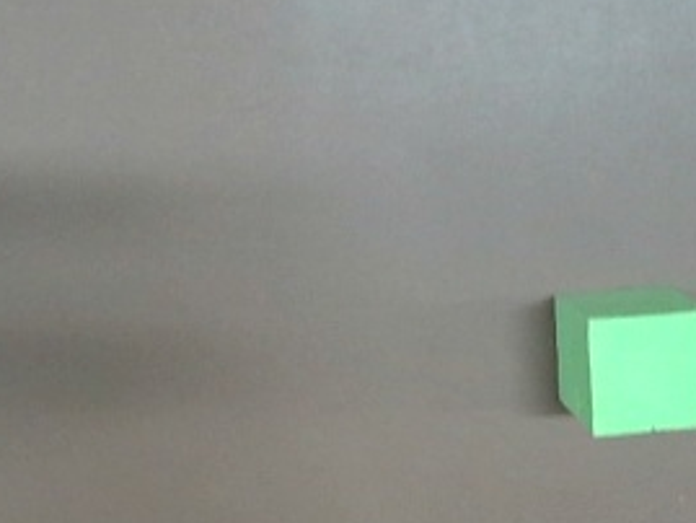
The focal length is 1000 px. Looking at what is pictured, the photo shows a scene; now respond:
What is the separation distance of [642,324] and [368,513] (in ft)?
0.612

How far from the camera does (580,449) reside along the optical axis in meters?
0.555

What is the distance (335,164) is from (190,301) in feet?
0.347

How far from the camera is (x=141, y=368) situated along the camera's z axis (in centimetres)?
53.8

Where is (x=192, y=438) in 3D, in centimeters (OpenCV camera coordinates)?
(-8.4, 9.6, 54.7)

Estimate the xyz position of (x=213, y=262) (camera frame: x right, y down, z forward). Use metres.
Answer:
(-0.071, 0.001, 0.528)

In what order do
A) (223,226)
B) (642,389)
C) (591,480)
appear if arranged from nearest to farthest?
(642,389), (223,226), (591,480)

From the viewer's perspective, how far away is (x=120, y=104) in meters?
0.511

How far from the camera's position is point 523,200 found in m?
0.528

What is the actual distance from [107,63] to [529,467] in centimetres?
31.3

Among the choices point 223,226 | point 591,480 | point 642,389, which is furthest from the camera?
point 591,480

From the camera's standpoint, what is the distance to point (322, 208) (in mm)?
525

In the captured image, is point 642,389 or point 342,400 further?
point 342,400

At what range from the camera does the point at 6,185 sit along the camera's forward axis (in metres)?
0.517

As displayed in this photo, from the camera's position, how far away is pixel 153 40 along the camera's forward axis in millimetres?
505

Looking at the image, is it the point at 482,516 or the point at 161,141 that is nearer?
the point at 161,141

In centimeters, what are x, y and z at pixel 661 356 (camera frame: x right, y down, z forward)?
(15.1, 4.6, 48.5)

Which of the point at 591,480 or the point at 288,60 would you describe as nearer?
the point at 288,60

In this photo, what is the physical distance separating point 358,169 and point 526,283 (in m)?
0.109

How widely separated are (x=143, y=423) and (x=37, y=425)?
0.057 meters

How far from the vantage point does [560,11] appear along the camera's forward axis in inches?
20.05

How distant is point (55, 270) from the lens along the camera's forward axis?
1.726 ft

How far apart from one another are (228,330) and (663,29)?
10.84 inches
